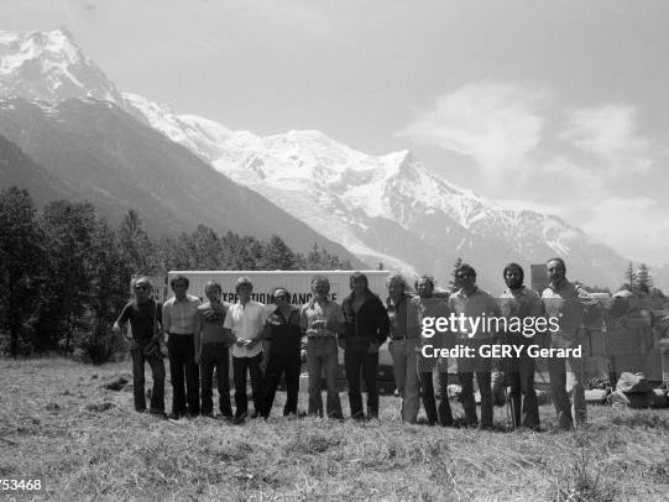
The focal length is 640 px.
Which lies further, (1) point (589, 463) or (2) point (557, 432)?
(2) point (557, 432)

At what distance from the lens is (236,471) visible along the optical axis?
4.92 m

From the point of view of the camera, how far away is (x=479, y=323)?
694cm

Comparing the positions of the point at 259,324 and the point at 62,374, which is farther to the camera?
the point at 62,374

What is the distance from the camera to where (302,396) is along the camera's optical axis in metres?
11.4

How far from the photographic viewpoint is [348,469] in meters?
4.95

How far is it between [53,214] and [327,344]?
40.0 meters

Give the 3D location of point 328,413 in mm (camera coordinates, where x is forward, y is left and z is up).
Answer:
(7559, 72, -1908)

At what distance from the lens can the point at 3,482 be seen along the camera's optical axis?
4680 millimetres

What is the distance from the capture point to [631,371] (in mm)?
8536

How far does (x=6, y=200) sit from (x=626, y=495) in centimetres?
3829

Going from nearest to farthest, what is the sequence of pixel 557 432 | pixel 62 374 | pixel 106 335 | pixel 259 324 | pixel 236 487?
pixel 236 487, pixel 557 432, pixel 259 324, pixel 62 374, pixel 106 335

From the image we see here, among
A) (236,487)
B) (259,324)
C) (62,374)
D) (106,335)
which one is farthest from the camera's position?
(106,335)

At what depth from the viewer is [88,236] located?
41984mm

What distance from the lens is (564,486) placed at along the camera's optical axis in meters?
4.14

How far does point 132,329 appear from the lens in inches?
321

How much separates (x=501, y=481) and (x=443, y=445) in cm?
105

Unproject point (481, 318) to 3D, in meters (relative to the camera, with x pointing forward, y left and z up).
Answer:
(6.94, -1.59, -0.73)

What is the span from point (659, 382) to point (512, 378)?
3.51 metres

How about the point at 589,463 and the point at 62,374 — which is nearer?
the point at 589,463

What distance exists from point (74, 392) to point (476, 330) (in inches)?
293

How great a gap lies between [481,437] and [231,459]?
233cm

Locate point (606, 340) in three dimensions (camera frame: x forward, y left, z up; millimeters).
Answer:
(7518, -3183, -1050)
